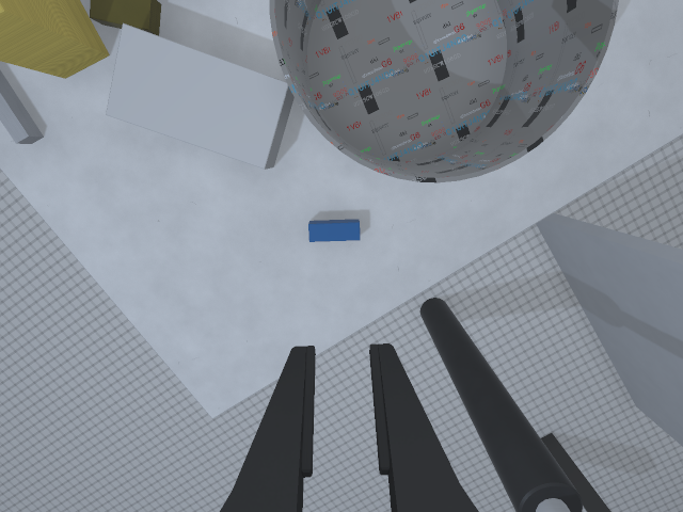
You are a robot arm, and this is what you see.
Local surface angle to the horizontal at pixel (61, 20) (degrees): 90°
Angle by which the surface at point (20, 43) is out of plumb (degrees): 0°
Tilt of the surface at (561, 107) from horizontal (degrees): 89°
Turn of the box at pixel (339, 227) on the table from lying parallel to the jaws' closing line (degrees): 1°
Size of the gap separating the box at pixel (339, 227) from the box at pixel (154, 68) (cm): 7 cm
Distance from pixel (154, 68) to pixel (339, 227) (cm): 24 cm
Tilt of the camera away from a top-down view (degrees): 14°
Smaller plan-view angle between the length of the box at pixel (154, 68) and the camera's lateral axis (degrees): 19°
